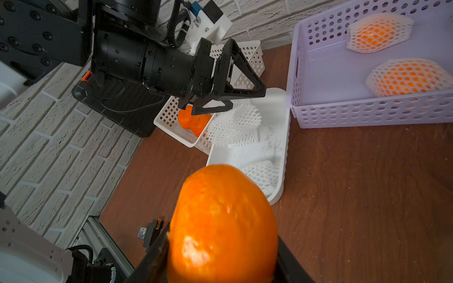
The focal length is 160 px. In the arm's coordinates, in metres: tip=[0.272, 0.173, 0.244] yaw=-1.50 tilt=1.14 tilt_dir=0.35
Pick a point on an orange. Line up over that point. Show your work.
Orange: pixel (220, 220)
Going straight down, the gripper lands at: (219, 229)
Error right in the image ~ 0.020 m
Error up in the image ~ -0.001 m
Image right, in the arm's axes = (cos(yaw), sin(yaw)) = (cos(-1.50), sin(-1.50)) = (0.071, -0.997)
Image up, in the arm's axes = (-sin(yaw), cos(yaw)) = (0.997, 0.071)
Move = error right * image right + error up * image up = 0.020 * (0.071, -0.997) + (-0.001) * (0.997, 0.071) = (0.000, -0.020) m
New position = tip + move = (0.272, 0.173) + (0.000, -0.020) = (0.272, 0.153) m
Distance to move = sqrt(0.000**2 + (-0.020)**2) = 0.02000 m
Lined up to begin with (within 0.02 m)? 0.02000 >= 0.02, so no
